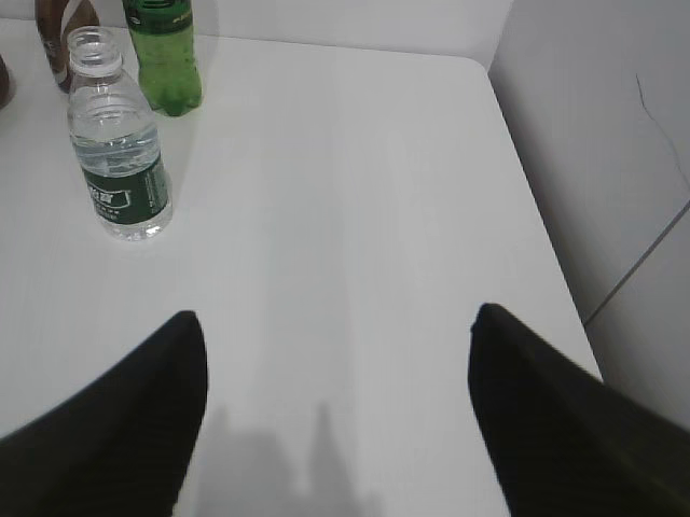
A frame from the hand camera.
The camera is separated from the cestbon seen at column 115, row 140 by 14.1 inches.
The physical length of the cestbon seen at column 115, row 140 comes to roughly 6.3 inches.
To fit around the cestbon seen at column 115, row 140, the fingers should spread 2.2 inches.
